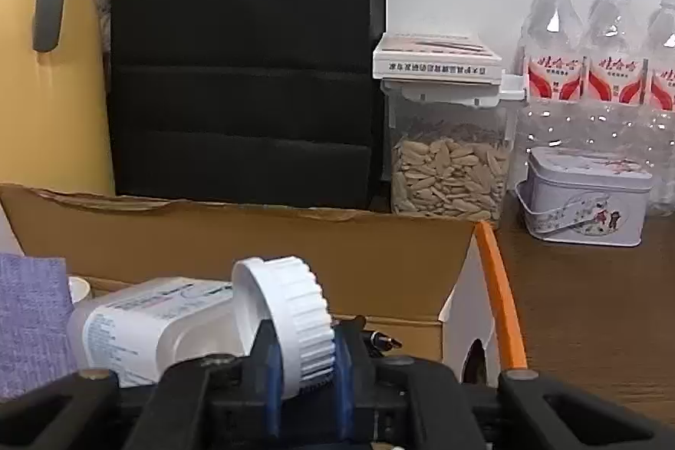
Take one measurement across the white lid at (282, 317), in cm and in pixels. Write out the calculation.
True size ≈ 3.3 cm
Endpoints: (266, 261), (302, 387)
Size in pixels = √((302 − 266)² + (387 − 261)²) = 131 px
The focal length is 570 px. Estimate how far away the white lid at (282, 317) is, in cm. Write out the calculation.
Distance from the camera = focal length × true size / size in pixels = 570 × 3.3 / 131 = 14.4 cm
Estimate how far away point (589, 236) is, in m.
0.431
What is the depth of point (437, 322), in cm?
32.3
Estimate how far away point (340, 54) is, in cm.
45.5
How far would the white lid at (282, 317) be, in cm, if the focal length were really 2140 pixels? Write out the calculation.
Distance from the camera = focal length × true size / size in pixels = 2140 × 3.3 / 131 = 53.9 cm
